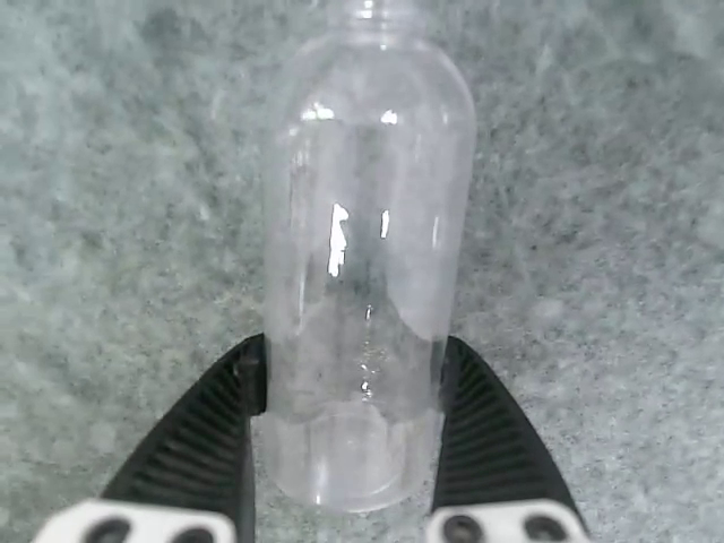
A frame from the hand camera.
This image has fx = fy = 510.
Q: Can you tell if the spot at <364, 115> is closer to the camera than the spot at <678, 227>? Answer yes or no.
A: Yes.
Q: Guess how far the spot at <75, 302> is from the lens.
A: 131 mm.
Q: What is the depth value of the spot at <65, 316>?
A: 132 mm.
